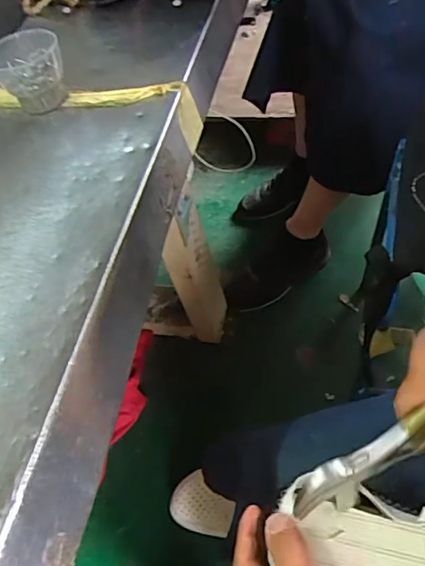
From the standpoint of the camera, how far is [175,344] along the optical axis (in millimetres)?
1083

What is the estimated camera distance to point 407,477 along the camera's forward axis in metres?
0.368

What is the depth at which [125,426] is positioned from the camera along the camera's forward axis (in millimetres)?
1024

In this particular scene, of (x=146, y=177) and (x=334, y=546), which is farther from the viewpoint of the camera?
(x=146, y=177)

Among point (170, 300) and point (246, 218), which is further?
point (246, 218)

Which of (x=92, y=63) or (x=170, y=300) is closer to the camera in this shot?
(x=92, y=63)

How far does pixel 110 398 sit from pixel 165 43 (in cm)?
36.0

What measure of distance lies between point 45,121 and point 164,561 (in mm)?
735

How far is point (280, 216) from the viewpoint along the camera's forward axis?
1.248m

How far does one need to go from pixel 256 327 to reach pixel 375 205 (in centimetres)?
38.7

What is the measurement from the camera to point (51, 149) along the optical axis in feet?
1.465

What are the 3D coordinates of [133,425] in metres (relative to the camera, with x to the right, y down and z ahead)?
(-0.159, 0.288, 1.025)

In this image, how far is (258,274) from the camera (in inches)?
46.01

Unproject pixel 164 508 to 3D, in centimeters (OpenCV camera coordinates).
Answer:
(-9.0, 42.1, 94.4)

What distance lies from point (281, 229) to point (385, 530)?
3.154 feet

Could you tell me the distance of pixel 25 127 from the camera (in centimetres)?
47.3

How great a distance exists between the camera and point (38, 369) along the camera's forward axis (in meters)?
0.321

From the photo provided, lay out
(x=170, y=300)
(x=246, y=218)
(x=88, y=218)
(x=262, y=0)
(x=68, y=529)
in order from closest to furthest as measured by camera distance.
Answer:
1. (x=68, y=529)
2. (x=88, y=218)
3. (x=170, y=300)
4. (x=246, y=218)
5. (x=262, y=0)

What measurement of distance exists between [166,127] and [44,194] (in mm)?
112

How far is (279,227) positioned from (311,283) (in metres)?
0.197

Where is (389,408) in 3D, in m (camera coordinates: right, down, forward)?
(0.137, 0.097, 0.388)

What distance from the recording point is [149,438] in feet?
3.375

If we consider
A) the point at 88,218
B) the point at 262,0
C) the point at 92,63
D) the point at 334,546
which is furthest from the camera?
the point at 262,0
